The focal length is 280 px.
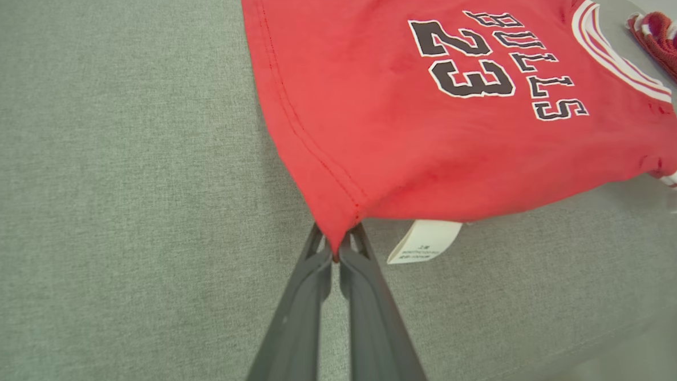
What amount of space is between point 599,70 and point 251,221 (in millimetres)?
369

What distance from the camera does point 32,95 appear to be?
162mm

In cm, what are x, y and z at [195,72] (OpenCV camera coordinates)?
(-9.9, -8.1, 18.6)

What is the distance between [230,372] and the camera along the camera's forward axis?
5.33 inches

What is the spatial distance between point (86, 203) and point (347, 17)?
22.8cm

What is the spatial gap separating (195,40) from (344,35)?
11.4cm

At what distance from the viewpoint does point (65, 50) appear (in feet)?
0.587

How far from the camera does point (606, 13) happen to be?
0.369m

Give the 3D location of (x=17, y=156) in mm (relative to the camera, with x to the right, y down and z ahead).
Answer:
(-187, -20, 147)

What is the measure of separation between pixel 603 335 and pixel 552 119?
0.542 feet

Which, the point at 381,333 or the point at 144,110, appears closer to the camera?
the point at 381,333

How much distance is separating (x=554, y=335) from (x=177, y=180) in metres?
0.257

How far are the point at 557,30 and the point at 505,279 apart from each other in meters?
0.292

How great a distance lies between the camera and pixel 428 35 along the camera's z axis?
0.239 metres

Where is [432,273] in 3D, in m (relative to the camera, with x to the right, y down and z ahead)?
(0.057, 0.051, 0.171)

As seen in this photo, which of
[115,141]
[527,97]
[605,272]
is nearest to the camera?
[115,141]

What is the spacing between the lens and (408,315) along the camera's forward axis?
16.2 centimetres

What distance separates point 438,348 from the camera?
0.536 feet

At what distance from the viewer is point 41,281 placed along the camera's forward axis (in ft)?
0.422

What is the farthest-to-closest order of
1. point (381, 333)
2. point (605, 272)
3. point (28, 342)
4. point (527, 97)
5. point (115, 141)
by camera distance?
point (527, 97)
point (605, 272)
point (115, 141)
point (28, 342)
point (381, 333)

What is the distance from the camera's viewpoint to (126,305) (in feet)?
0.444

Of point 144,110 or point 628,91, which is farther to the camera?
point 628,91

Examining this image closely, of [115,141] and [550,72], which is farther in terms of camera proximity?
[550,72]
